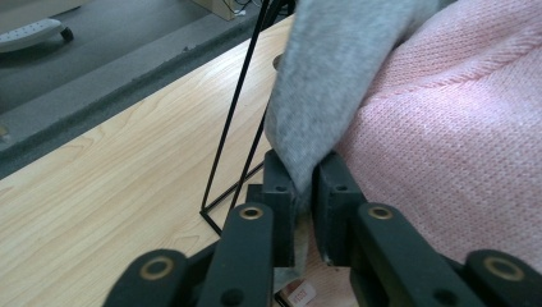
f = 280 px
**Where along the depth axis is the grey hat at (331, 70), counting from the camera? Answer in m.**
0.087 m.

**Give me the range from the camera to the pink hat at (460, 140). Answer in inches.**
3.3 in.

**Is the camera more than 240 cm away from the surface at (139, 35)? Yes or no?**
No.

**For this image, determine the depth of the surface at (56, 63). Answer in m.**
1.296 m.

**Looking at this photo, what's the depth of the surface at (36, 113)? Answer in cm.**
111.9 cm.

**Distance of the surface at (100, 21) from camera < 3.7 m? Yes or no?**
Yes.

